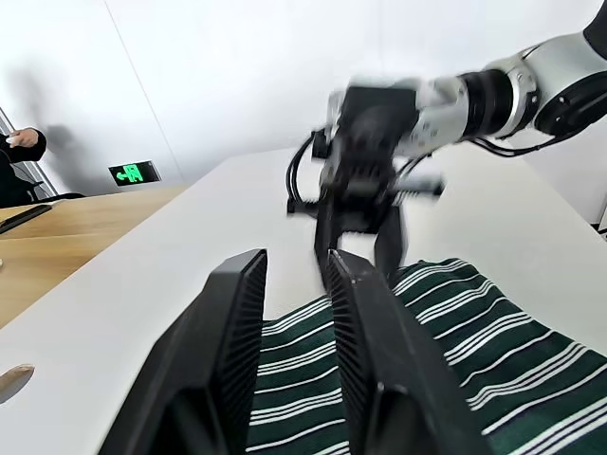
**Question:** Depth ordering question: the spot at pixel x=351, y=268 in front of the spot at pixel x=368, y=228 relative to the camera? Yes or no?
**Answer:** Yes

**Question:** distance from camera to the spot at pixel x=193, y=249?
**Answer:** Its depth is about 444 mm.

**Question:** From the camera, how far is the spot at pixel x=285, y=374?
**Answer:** 233 mm from the camera.

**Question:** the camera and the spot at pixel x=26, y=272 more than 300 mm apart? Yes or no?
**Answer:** Yes

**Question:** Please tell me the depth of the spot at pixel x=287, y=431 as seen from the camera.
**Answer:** 197 mm from the camera.

